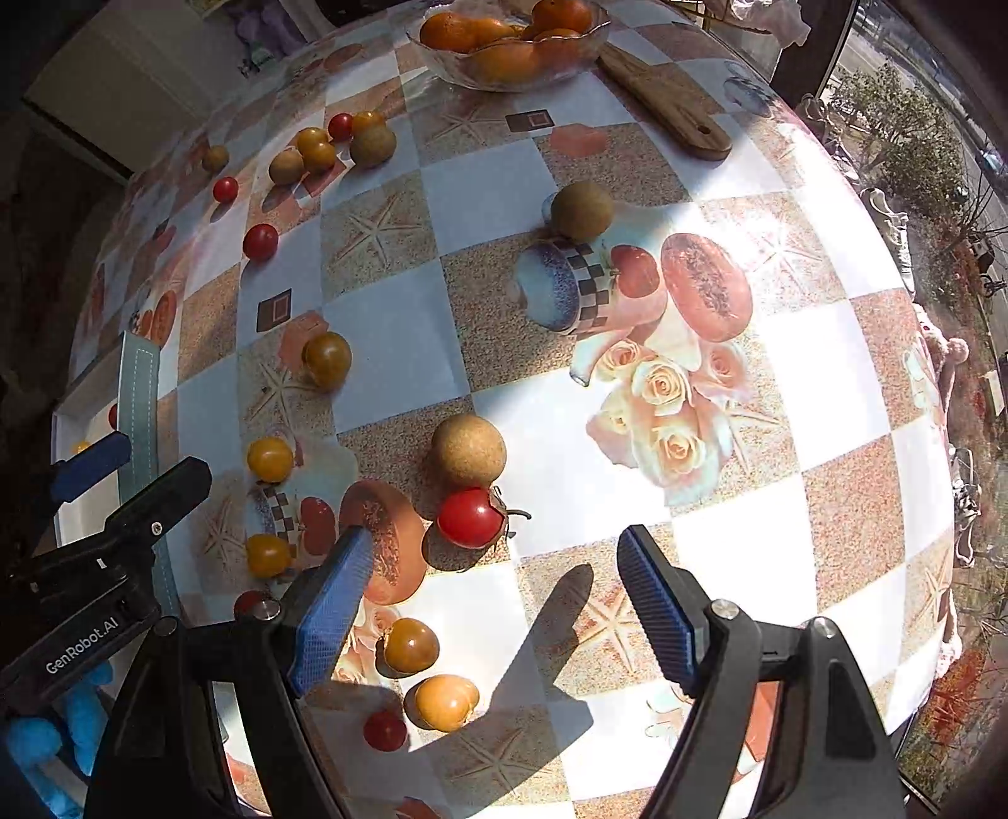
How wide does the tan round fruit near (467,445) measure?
Looks like 2.5 centimeters.
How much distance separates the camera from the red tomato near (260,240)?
Somewhere near 17.0 centimeters.
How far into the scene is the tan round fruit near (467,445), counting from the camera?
Approximately 12.5 centimeters.
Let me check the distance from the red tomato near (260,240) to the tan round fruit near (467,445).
It comes to 17.1 centimeters.
